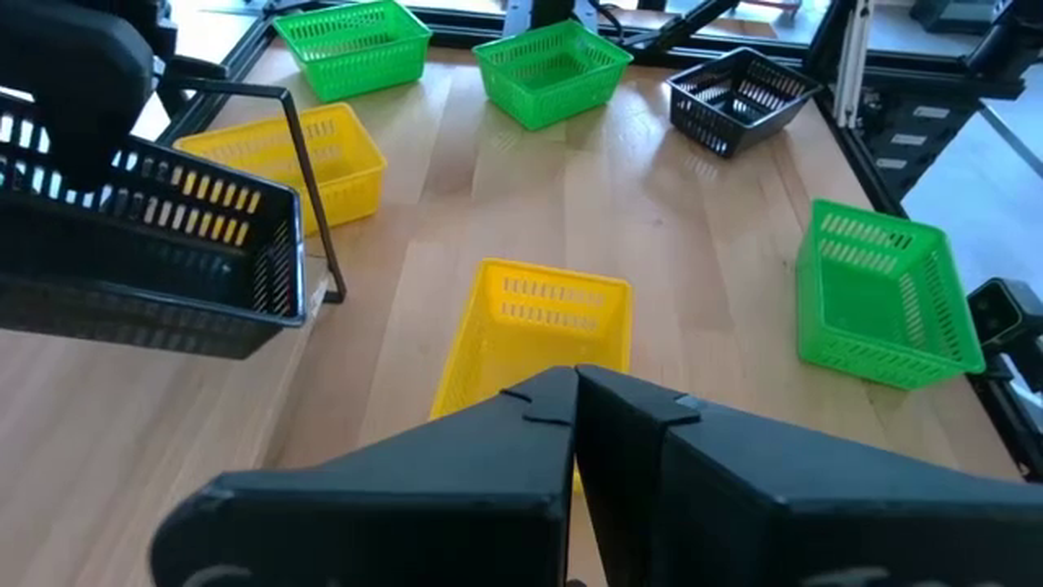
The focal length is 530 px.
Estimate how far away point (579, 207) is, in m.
0.524
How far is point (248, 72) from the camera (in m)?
0.664
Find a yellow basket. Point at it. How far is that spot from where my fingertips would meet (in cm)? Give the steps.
Where the fingertips would meet: pixel (574, 389), depth: about 11.0 cm
Yellow basket: pixel (546, 318), depth: about 42.4 cm
Ahead = object depth - fingertip depth = 42.4 - 11.0 = 31.4 cm
Right of the fingertips: about 0.7 cm
Down from the fingertips: about -0.2 cm
Distance = sqrt(ahead^2 + right^2 + down^2) = sqrt(31.4^2 + 0.7^2 + (-0.2)^2) = 31.4 cm
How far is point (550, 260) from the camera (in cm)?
47.6
